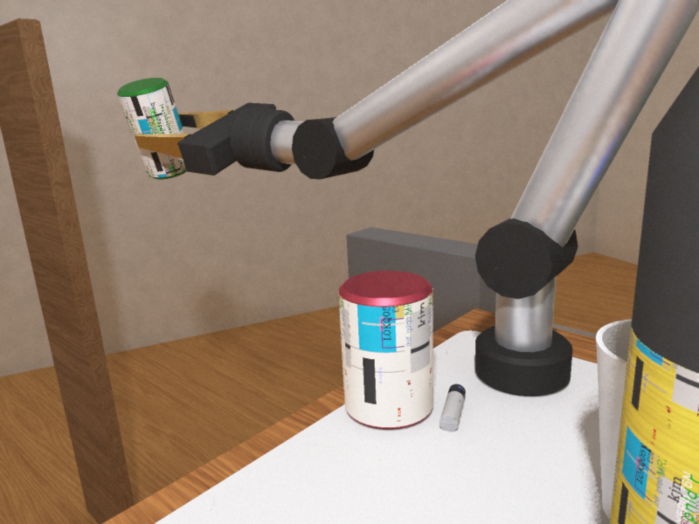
Prompt: Find the distance between the battery at <453, 408> and the camera. Report lengths in cm. Leave out the unit.
Response: 43

Prompt: Order the can at <387, 348> and the point at <386, 265> by distance to the camera: which is closest?
Response: can at <387, 348>

Prompt: What distance separates the point at <339, 516> from the camera (cm)? Leave out the unit.
Response: 34

Prompt: distance the battery at <453, 408> and the can at <387, 348>
Report lengths in cm. Leave out the unit.
Response: 8

Prompt: What is the depth value of the point at <603, 460> (cm)? Leave out the unit.
Response: 33

Prompt: Please tell me the depth of the point at <274, 244> as seen from the camera. Report lengths in cm. Leave out the unit.
Response: 284

Prompt: Camera-wise, the point at <68, 318> or the point at <49, 501>, which is closer?
Response: point at <68, 318>

Prompt: please estimate depth for the point at <110, 22>
Report lengths in cm. Leave out the unit.
Response: 230

